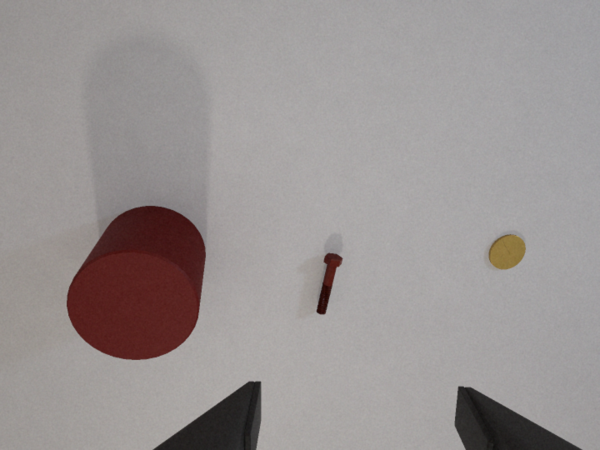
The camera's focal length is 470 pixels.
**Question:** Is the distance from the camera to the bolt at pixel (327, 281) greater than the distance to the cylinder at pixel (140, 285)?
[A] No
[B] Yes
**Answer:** [B] Yes

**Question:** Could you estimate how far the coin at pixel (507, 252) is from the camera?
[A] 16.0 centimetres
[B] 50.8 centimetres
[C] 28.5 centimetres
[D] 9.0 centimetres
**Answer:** [C] 28.5 centimetres

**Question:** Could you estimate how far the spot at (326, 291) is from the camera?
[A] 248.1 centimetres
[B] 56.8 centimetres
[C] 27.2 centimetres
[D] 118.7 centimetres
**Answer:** [C] 27.2 centimetres

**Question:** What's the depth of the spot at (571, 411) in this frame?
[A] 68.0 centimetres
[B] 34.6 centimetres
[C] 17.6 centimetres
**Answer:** [B] 34.6 centimetres

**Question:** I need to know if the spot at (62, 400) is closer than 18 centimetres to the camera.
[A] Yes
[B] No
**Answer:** [B] No

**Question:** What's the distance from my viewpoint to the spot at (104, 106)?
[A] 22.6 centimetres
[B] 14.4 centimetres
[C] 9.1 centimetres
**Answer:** [A] 22.6 centimetres

